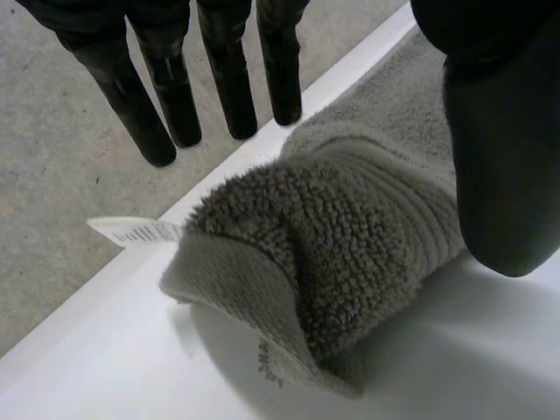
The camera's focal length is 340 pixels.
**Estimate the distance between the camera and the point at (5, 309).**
457 mm

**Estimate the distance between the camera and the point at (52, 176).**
468 mm

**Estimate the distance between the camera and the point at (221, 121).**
575 mm

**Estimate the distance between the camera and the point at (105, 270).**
482 mm

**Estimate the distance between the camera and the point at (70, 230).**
484 mm

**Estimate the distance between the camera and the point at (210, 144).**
569 mm

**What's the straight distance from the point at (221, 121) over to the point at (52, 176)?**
261 mm

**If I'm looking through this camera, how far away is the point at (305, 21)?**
630 mm

